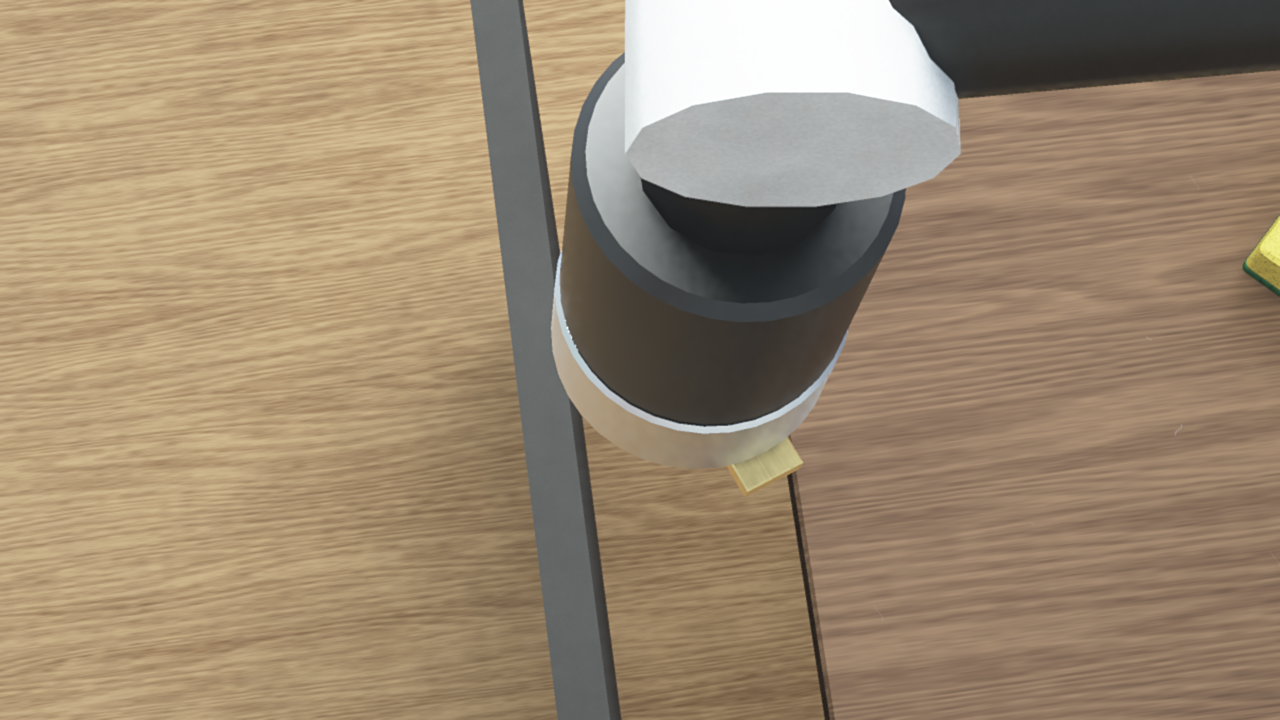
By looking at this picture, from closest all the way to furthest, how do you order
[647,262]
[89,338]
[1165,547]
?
1. [647,262]
2. [1165,547]
3. [89,338]

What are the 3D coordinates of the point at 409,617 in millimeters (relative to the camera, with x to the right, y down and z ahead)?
(-184, 206, 1574)

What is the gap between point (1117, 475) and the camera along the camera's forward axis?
36.06 inches

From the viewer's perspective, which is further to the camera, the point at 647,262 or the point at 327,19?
the point at 327,19

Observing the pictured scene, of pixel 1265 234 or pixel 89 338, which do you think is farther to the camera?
pixel 89 338

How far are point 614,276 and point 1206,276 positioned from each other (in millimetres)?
593

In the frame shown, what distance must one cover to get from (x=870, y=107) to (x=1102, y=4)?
0.040 m

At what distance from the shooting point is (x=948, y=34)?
1.065ft

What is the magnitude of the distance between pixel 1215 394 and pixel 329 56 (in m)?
0.978

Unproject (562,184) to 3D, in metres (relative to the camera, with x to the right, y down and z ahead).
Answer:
(-0.065, -0.148, 1.664)

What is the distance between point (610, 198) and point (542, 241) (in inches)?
15.53

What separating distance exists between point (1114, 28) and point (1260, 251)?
2.073ft

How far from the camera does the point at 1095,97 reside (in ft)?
3.157

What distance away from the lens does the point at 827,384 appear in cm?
92.7

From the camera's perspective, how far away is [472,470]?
5.260 feet

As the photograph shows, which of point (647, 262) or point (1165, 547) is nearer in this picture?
point (647, 262)

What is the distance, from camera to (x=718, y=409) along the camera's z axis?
46.1cm

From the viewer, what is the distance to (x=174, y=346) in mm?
1630

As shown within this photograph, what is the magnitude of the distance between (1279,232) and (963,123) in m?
0.157

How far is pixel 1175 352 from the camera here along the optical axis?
930 millimetres

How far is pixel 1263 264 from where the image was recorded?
91.9 cm

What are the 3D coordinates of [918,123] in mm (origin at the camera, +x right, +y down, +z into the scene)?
(47, -40, 330)

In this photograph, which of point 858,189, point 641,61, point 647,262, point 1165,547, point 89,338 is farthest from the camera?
point 89,338
